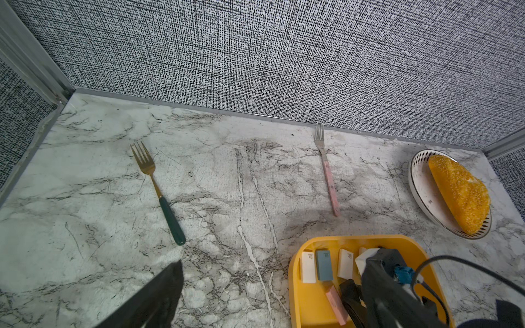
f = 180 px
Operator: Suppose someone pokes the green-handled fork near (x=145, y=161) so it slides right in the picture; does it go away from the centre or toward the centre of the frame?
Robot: toward the centre
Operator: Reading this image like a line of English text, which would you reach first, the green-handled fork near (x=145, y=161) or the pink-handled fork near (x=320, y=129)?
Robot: the green-handled fork
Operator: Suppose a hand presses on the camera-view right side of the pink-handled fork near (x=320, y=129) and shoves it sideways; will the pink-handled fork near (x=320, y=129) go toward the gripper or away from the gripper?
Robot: toward the gripper
